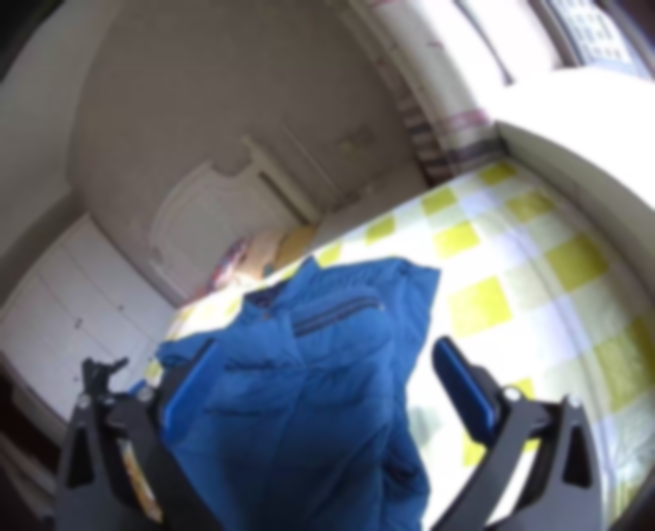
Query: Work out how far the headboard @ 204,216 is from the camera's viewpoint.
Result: 137.2 centimetres
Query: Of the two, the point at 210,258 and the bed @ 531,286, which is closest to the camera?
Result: the bed @ 531,286
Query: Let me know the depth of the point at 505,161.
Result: 31.1 centimetres
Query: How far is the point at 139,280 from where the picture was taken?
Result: 195.4 centimetres
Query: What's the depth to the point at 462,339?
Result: 19.0 centimetres
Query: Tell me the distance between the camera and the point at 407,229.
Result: 36.9 centimetres
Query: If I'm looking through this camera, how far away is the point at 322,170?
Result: 105.5 centimetres
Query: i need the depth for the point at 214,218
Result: 137.3 centimetres
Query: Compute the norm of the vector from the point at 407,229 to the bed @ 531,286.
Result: 22.1 centimetres
